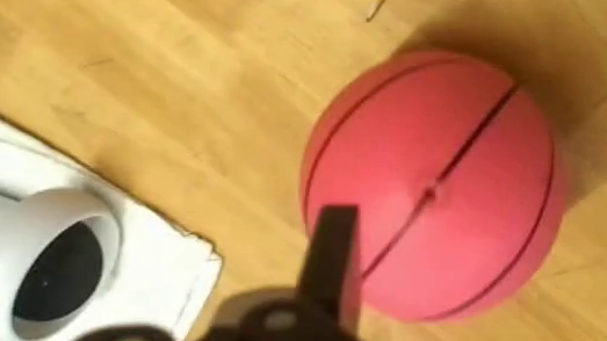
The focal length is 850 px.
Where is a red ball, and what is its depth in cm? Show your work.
Pixel: (433, 137)
Endpoints: (353, 83), (519, 286)
Size in pixels = √((519 − 353)² + (286 − 83)²) = 262 px
Physical size ≈ 10.5 cm
Depth = focal length × physical size / size in pixels = 850 × 10.5 / 262 = 34.1 cm
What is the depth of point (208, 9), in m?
0.445
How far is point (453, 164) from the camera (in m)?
0.316
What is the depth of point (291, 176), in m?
0.484
